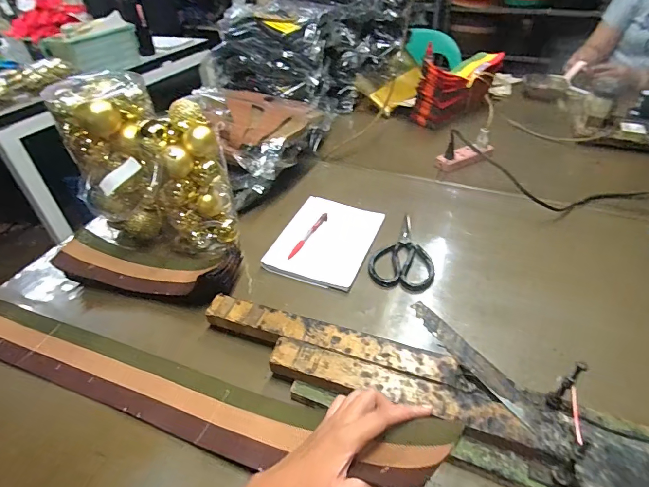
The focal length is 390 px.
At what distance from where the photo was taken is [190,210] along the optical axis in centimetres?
61.5

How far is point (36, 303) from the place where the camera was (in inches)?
24.93

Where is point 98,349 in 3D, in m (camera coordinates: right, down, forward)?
(-0.312, 0.146, 0.537)

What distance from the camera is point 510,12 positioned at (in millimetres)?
2176

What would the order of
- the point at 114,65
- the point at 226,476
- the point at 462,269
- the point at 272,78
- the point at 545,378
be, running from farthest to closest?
the point at 114,65 → the point at 272,78 → the point at 462,269 → the point at 545,378 → the point at 226,476

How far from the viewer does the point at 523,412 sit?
0.40 m

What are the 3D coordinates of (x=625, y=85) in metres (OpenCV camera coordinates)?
(0.960, -0.503, 1.238)

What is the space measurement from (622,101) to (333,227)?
1185 millimetres

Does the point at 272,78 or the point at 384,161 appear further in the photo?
the point at 384,161

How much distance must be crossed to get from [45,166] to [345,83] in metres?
1.06

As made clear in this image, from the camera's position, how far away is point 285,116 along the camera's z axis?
79.0 cm

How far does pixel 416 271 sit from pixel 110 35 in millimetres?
1463

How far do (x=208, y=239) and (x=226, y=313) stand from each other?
0.626ft

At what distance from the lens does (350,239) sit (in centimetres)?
67.4

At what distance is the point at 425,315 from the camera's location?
49.1cm

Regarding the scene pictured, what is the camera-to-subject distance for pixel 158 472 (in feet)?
1.37

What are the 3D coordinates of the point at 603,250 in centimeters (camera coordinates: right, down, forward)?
(46.3, 1.1, 64.7)

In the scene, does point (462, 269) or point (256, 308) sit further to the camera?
point (462, 269)

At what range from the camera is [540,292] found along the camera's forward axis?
583 mm

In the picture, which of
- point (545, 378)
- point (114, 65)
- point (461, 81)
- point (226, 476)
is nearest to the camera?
point (226, 476)

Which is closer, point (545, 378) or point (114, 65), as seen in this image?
point (545, 378)

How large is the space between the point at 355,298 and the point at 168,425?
0.29 metres

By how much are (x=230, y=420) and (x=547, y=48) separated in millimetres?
2547
